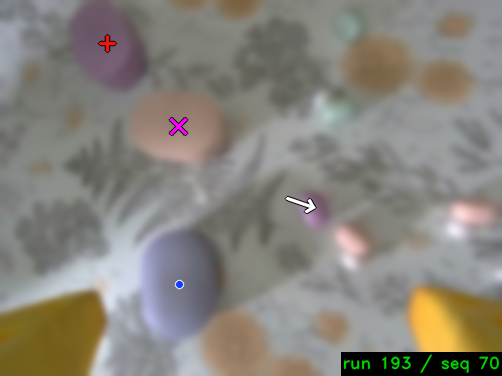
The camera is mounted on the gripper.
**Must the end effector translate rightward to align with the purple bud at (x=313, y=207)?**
Yes.

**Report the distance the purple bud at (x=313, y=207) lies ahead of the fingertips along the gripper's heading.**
82 mm.

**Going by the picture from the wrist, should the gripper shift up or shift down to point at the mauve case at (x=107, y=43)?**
Up.

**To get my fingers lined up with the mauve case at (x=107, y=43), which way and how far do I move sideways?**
Left: 96 mm.

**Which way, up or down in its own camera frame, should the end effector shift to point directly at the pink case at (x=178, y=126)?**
Up.

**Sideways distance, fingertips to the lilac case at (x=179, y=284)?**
Left: 41 mm.

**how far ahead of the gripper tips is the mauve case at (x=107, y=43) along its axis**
152 mm.

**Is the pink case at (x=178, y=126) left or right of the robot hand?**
Left.

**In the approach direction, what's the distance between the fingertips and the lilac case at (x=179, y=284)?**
59 mm.

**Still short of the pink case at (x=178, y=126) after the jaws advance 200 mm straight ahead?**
No.

